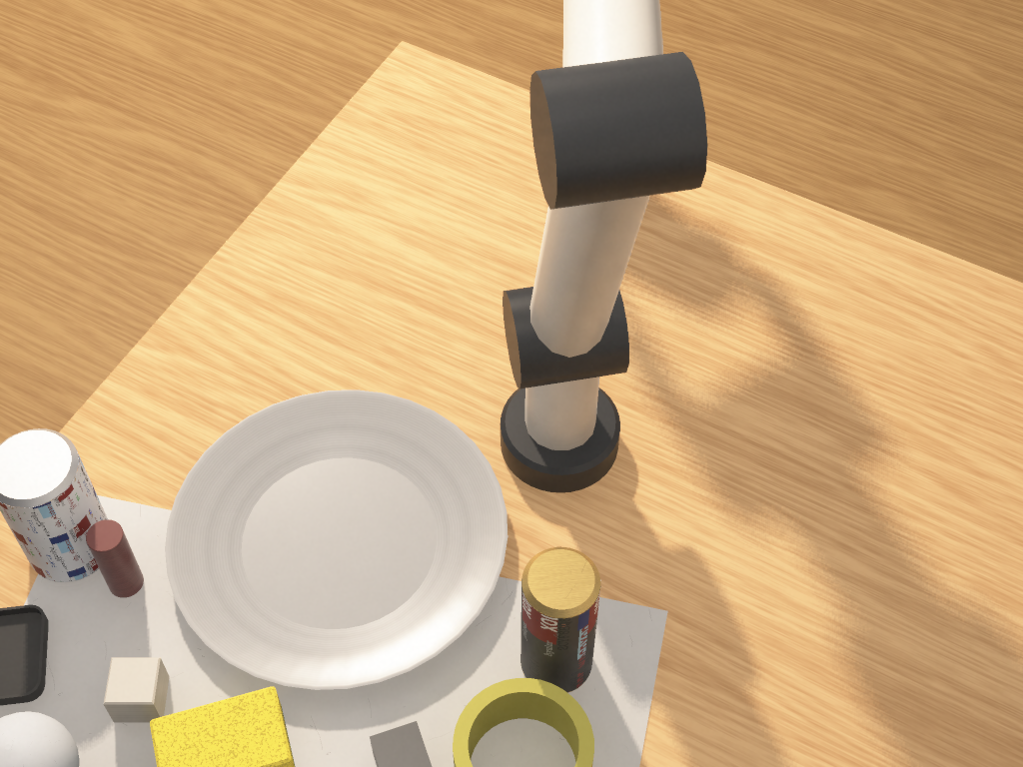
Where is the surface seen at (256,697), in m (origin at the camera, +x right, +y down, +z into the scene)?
(-0.180, 0.222, 1.036)

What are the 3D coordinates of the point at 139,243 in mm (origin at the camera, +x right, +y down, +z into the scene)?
(-554, -209, 2182)

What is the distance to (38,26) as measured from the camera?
8.055 ft

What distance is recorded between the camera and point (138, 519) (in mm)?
1158

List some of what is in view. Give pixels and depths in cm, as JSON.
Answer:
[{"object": "block", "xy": [136, 689], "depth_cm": 103.8}, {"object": "cylinder", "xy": [115, 558], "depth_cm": 107.1}]

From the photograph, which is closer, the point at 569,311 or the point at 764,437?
the point at 569,311

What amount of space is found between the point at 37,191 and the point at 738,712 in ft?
5.14

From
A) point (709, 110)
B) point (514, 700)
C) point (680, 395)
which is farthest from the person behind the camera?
point (709, 110)

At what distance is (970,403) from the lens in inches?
48.15

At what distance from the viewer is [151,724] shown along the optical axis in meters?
1.03

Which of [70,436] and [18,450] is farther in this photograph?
[70,436]

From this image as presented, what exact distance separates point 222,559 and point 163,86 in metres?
1.43

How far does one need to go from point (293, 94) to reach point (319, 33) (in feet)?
0.48

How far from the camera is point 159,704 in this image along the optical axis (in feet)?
3.44

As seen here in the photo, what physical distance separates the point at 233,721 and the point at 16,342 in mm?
1204

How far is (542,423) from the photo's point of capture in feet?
3.71

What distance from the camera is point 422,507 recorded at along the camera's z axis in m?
1.16

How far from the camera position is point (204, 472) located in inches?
45.74
